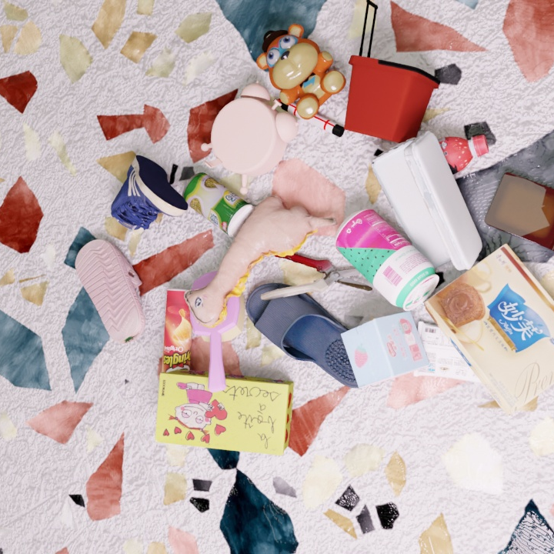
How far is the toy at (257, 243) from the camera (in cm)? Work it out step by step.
Edges: (201, 323), (331, 218)
Actual size across the view ≈ 28.0 cm
Size in the image = sqrt((331 - 201)^2 + (323 - 218)^2) = 167 px
Focal length ≈ 710 px
Distance from the camera = focal length * actual size / size in the image = 710 * 28.0 / 167 = 119.0 cm
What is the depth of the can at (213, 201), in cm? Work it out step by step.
Edges: (188, 182), (243, 222)
Actual size across the view ≈ 12.0 cm
Size in the image = sqrt((243 - 188)^2 + (222 - 182)^2) = 68 px
Distance from the camera = focal length * actual size / size in the image = 710 * 12.0 / 68 = 125.3 cm
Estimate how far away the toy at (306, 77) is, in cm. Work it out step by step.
Edges: (264, 35), (327, 99)
Actual size across the view ≈ 15.3 cm
Size in the image = sqrt((327 - 264)^2 + (99 - 35)^2) = 90 px
Distance from the camera = focal length * actual size / size in the image = 710 * 15.3 / 90 = 120.7 cm
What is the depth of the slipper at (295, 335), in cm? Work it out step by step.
Edges: (246, 302), (357, 385)
Actual size across the view ≈ 23.0 cm
Size in the image = sqrt((357 - 246)^2 + (385 - 302)^2) = 139 px
Distance from the camera = focal length * actual size / size in the image = 710 * 23.0 / 139 = 117.5 cm
